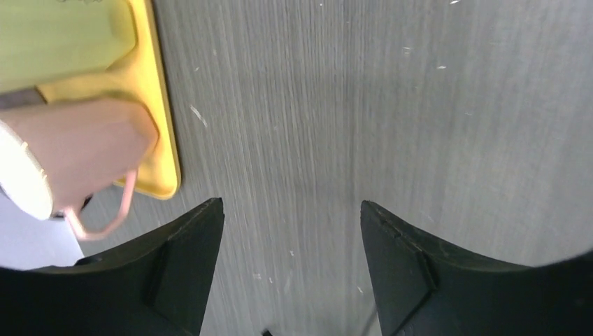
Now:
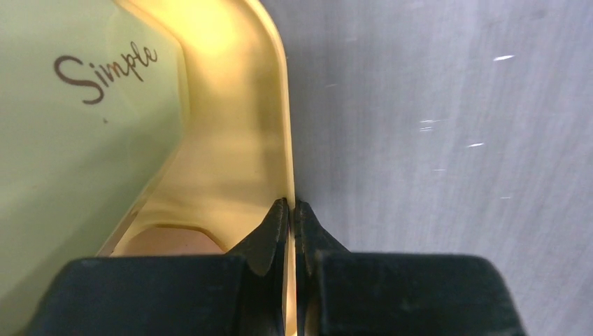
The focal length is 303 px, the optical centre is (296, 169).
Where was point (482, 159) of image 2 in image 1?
[446, 81]
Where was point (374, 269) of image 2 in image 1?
on the gripper
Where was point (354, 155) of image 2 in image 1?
[359, 75]
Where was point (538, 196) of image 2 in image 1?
[491, 116]
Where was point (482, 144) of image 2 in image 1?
[445, 69]
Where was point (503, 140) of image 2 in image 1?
[459, 66]
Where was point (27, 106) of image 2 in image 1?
out of view
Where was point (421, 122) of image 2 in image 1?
[402, 51]
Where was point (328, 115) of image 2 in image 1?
[344, 45]
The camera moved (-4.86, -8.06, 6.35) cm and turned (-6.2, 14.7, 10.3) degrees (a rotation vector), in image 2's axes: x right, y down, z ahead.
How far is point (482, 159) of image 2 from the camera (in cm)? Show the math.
Match in image 1: (446, 81)
Lens distortion: small
Corrected for the turn = (446, 81) rotated by (6.2, -14.7, -10.3) degrees = (343, 35)
Parallax in x = 343 - 482 = -139 px
Pixels from centre = 343 - 296 = 47 px
Depth = (focal length * move right - pixels from centre * move ahead) / parallax = (303 * (-4.86) - 47 * 6.35) / (-139) = (-1472.58 - 298.45) / (-139) = -1771.03 / (-139) = 12.7 cm
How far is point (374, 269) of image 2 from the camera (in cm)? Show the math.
Match in image 1: it moves with the camera, so can't triangulate
Depth ~ 3.3 cm
